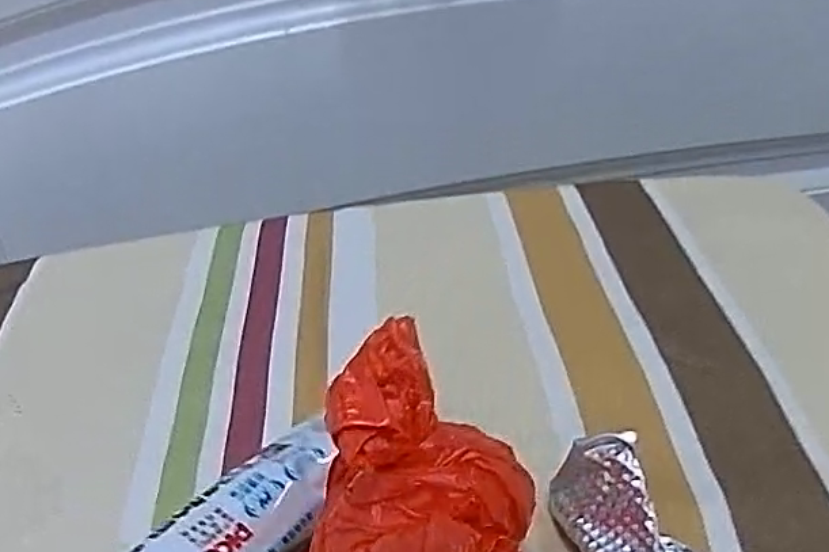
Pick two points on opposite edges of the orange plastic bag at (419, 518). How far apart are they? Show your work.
Actual size ~ 3.8 cm
Edges: (323, 509), (527, 529)
Size in pixels = sqrt((527 - 323)**2 + (529 - 509)**2) = 205 px
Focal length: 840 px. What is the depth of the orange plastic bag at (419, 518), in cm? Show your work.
Depth = focal length * actual size / size in pixels = 840 * 3.8 / 205 = 15.6 cm
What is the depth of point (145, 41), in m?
0.395
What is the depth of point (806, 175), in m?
0.572
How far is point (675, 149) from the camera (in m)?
0.529
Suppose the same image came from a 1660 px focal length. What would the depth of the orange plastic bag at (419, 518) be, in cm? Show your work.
Depth = focal length * actual size / size in pixels = 1660 * 3.8 / 205 = 30.8 cm
